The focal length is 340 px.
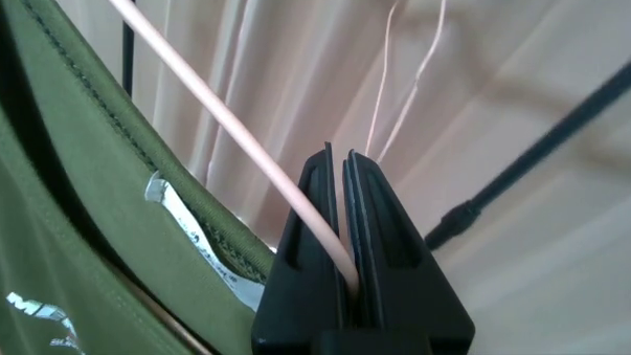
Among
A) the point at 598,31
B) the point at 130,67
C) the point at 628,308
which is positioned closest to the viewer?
the point at 598,31

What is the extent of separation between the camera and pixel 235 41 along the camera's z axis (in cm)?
71.1

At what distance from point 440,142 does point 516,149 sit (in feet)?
0.40

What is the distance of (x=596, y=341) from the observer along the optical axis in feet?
2.12

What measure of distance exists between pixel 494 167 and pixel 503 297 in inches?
12.32

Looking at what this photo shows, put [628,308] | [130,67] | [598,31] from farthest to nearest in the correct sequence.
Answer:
1. [130,67]
2. [628,308]
3. [598,31]

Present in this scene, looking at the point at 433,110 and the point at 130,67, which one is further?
the point at 130,67

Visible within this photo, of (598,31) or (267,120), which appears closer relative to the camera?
(598,31)

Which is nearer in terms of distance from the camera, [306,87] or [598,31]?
[598,31]

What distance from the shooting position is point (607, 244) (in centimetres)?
55.2

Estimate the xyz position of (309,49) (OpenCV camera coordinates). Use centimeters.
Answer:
(-1.2, -24.7, 65.7)

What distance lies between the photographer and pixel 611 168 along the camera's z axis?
49.4cm

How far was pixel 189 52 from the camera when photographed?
0.80 meters

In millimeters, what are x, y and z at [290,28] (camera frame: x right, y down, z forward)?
(-47, -282, 643)

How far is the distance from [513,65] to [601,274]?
1.313ft

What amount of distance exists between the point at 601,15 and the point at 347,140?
44.3 centimetres

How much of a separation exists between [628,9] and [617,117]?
139 mm

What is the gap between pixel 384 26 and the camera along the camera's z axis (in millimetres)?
561

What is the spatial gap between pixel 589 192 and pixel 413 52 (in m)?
0.35

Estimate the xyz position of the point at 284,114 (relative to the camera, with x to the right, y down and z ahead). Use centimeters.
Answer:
(-7.1, -14.3, 77.4)

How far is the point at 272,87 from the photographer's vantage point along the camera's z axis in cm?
74.3

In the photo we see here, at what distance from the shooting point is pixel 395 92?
0.62 metres

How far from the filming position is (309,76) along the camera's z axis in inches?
27.28
